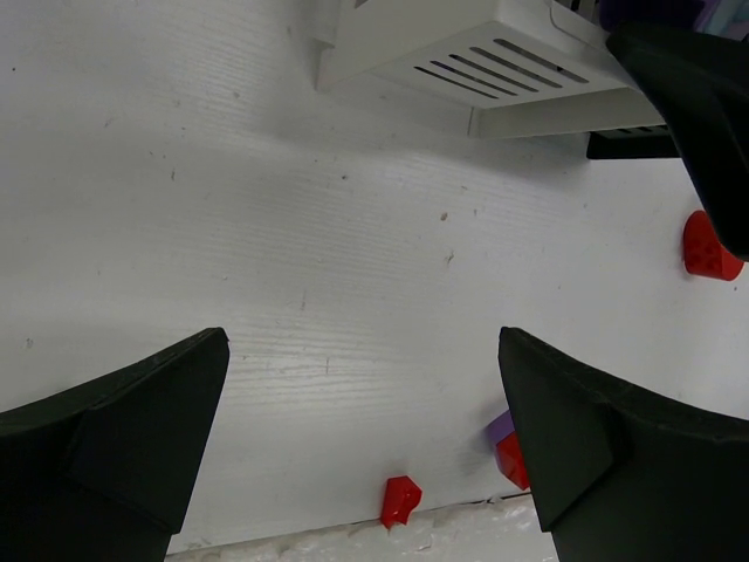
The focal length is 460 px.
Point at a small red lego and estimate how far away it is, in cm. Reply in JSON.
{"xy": [402, 491], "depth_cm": 29.8}
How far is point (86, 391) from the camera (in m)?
0.092
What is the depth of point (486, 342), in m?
0.322
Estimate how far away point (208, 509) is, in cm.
24.9
